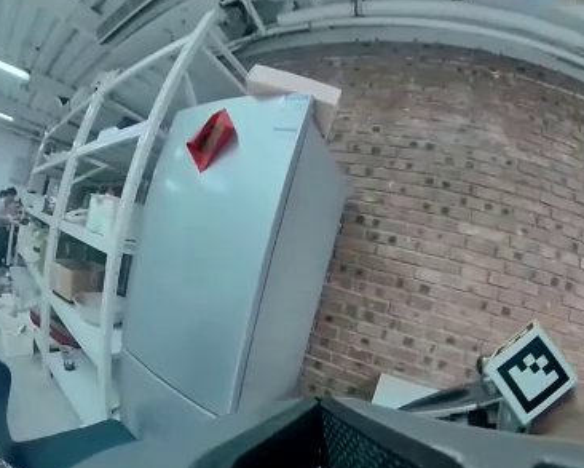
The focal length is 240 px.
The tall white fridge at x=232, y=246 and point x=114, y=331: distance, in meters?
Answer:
0.832m
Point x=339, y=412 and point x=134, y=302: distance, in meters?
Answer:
0.823m
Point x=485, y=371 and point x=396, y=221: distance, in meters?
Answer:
0.903m
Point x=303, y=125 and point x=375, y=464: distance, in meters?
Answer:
0.625m
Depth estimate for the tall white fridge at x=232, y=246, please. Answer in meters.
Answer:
0.568m
